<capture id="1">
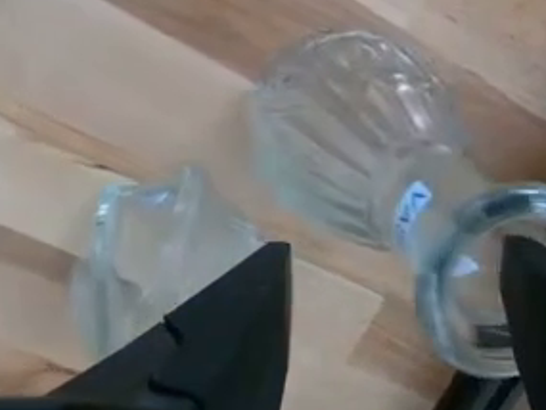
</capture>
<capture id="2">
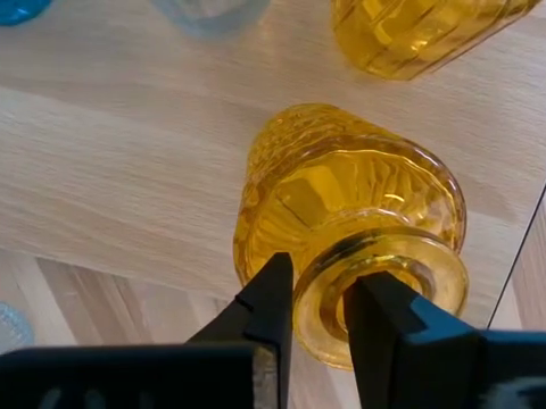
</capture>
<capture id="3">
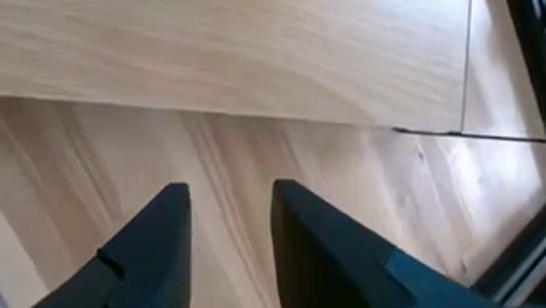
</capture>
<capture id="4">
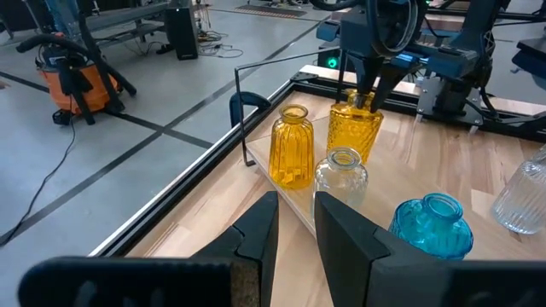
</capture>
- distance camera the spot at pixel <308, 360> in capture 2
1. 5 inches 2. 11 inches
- 2. 11 inches
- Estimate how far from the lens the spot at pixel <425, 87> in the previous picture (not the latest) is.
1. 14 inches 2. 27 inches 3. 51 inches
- 1. 14 inches
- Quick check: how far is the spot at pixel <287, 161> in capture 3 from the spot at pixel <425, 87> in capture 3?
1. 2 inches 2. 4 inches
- 2. 4 inches
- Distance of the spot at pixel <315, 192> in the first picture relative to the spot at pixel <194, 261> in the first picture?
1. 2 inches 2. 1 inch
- 1. 2 inches
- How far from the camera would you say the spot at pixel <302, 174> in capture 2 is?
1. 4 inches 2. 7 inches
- 1. 4 inches
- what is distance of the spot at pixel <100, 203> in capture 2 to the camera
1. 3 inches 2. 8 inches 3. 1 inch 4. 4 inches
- 2. 8 inches
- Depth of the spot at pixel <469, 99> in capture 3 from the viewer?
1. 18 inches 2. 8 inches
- 1. 18 inches
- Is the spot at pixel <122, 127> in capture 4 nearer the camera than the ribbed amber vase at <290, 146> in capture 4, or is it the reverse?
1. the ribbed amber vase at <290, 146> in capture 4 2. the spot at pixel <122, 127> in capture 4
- 1. the ribbed amber vase at <290, 146> in capture 4
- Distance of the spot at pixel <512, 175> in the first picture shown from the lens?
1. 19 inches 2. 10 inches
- 2. 10 inches
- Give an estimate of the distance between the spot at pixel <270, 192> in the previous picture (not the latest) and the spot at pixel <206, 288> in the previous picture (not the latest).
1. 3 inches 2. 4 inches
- 1. 3 inches
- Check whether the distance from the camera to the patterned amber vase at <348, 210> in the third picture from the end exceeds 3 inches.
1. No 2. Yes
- 2. Yes
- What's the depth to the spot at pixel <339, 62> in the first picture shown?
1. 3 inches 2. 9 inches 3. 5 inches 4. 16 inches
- 2. 9 inches
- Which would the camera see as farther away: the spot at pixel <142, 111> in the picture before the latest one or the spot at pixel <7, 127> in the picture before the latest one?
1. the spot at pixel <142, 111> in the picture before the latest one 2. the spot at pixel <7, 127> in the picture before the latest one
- 1. the spot at pixel <142, 111> in the picture before the latest one
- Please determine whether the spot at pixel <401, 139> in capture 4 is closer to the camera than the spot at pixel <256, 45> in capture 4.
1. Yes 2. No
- 1. Yes
